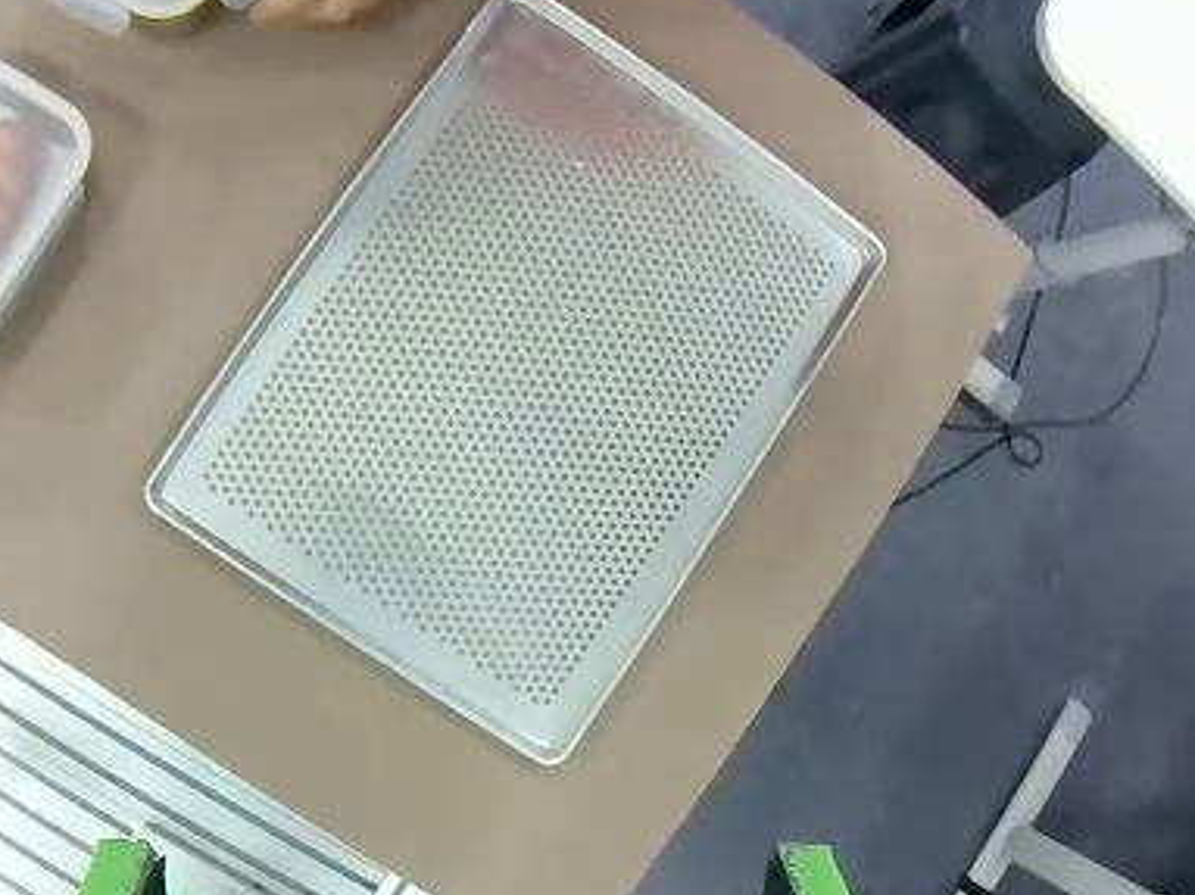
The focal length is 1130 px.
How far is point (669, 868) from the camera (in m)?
1.67
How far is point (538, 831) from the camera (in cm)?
70.7
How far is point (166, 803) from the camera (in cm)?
81.7
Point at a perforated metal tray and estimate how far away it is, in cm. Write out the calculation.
Pixel: (482, 435)
Endpoints: (346, 635), (700, 103)
Apparent size = √((700 − 346)² + (635 − 103)²) = 639 px
Physical size ≈ 40.8 cm
Depth = focal length × physical size ÷ apparent size = 1130 × 40.8 ÷ 639 = 72.2 cm
